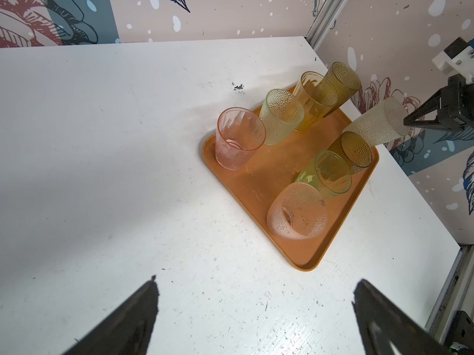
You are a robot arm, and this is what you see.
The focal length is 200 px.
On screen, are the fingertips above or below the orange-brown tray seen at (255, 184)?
below
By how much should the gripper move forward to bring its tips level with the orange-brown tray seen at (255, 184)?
249 millimeters
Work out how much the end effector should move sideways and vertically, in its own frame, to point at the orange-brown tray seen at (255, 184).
right by 4 millimeters / down by 87 millimeters
